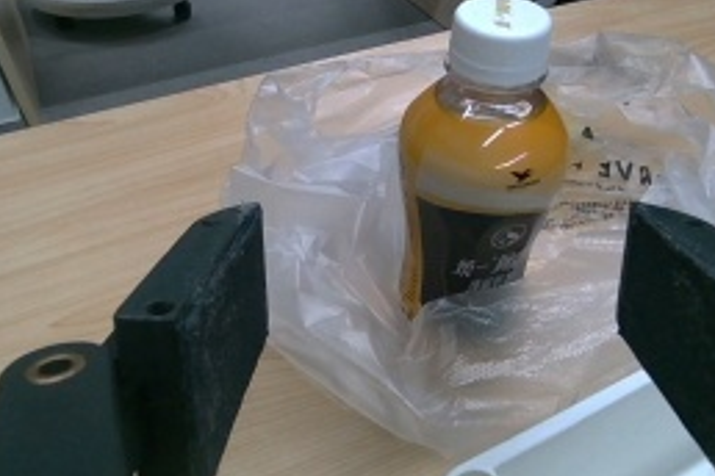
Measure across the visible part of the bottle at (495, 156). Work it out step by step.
Real size ~ 5.6 cm
Opposite edges: (400, 156), (569, 156)
Size in the image = 569 - 400 = 169 px
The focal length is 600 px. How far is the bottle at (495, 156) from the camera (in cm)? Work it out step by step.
Distance = focal length * real size / size in the image = 600 * 5.6 / 169 = 19.9 cm
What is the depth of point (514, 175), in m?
0.188
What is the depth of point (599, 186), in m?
0.346
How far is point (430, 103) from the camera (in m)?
0.199
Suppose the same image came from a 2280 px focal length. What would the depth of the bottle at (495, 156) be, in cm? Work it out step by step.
Distance = focal length * real size / size in the image = 2280 * 5.6 / 169 = 75.6 cm
